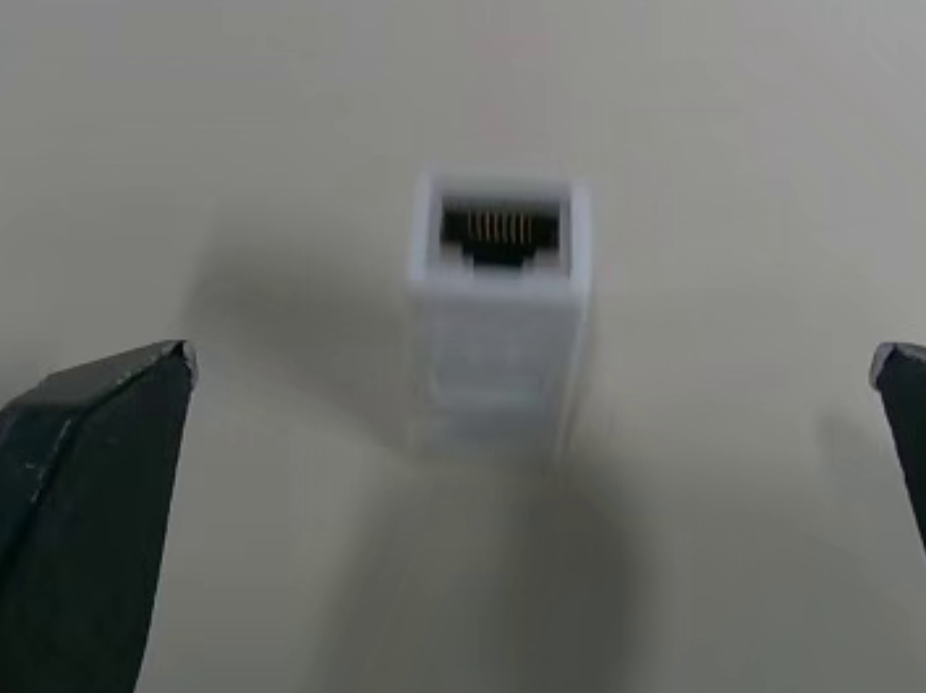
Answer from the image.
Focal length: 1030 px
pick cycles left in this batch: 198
- In the real world, how wide is the white coupler at pixel column 500, row 309, in inches?
- 0.9 inches
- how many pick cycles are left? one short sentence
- There are 198 pick cycles left in this batch.
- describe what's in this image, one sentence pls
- A white RJ45-style coupler stands upright on a plain pale surface between two dark gripper fingers, with its socket and gold contacts facing up.
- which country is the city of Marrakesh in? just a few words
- Morocco
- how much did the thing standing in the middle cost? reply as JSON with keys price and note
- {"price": null, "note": "can't tell the cost from a photo"}
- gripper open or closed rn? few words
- Open, nothing held
- Looking at this picture, how long is the white coupler at pixel column 500, row 309, in inches?
- 1.4 inches
